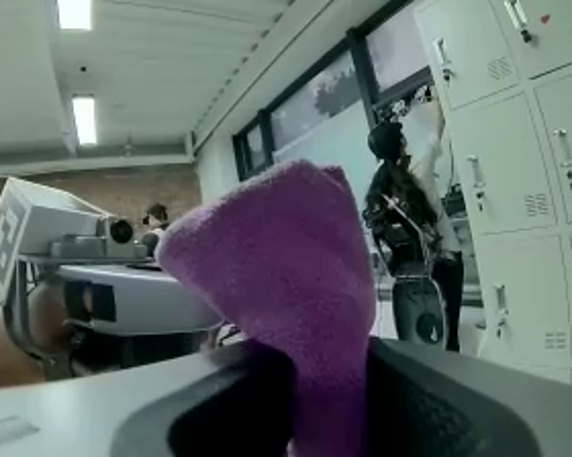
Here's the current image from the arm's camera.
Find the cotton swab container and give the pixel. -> no cotton swab container in this image
